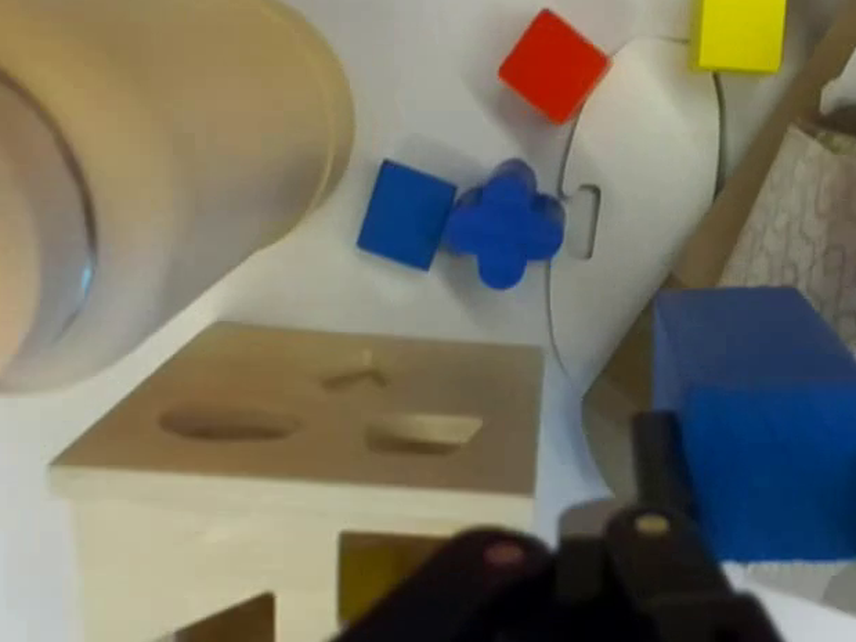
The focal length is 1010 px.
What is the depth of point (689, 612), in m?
0.10
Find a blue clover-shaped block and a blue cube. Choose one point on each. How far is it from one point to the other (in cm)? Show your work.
Blue clover-shaped block: pixel (505, 222), depth ≈ 36.9 cm
Blue cube: pixel (408, 216), depth ≈ 38.9 cm
Difference in the image plane ≈ 3.9 cm
Depth difference = 38.9 - 36.9 = 2.0 cm
Distance = sqrt(difference in the image plane^2 + depth difference^2) = sqrt(3.9^2 + 2.0^2) = 4.4 cm
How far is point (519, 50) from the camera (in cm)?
35.7
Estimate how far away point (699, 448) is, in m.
0.15
